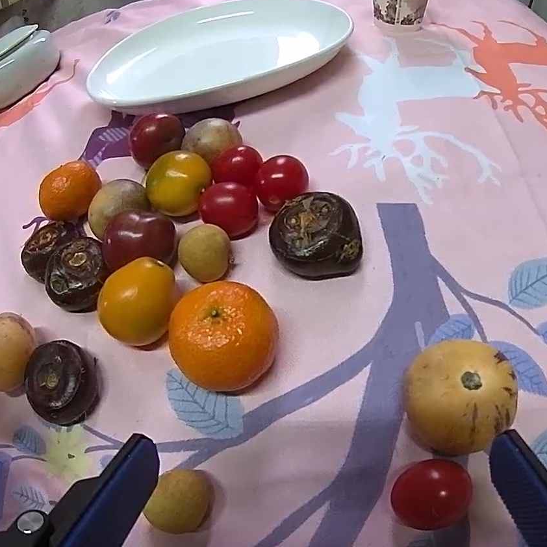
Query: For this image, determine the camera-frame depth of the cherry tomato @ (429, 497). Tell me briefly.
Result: 12.9cm.
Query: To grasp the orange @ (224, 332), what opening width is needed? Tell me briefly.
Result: About 4.4cm.
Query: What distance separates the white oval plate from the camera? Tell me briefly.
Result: About 32.7cm from the camera.
